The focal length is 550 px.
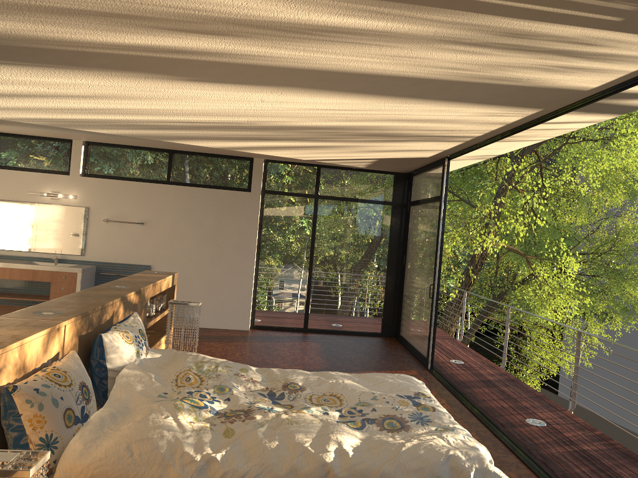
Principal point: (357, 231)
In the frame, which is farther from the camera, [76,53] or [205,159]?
[205,159]

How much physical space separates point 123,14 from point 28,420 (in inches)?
59.6

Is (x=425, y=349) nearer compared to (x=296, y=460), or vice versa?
(x=296, y=460)

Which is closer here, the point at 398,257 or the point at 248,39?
the point at 248,39

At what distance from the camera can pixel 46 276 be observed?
7.00 metres

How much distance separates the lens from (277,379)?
10.7 ft

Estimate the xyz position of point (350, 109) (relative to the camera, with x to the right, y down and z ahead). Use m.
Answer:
(-0.04, -0.73, 3.30)

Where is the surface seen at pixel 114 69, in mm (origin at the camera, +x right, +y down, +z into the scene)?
(-969, -644, 2197)

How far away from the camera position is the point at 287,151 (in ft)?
16.4

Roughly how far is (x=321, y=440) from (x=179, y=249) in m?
5.91

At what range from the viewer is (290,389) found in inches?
122

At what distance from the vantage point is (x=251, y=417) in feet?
8.27

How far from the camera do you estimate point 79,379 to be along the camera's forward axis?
7.89 ft

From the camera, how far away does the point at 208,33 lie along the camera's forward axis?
1.87m

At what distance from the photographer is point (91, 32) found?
178 cm

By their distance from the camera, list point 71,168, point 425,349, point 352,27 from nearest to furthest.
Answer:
point 352,27 < point 425,349 < point 71,168

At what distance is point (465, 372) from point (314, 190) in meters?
3.39

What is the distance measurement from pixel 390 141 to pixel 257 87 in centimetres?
231

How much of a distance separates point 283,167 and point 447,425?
5824 millimetres

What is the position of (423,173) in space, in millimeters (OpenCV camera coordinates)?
(889, -767, 7428)

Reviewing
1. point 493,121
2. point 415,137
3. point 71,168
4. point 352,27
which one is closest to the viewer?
point 352,27

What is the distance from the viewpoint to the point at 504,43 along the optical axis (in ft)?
7.28

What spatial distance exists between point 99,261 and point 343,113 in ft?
18.2
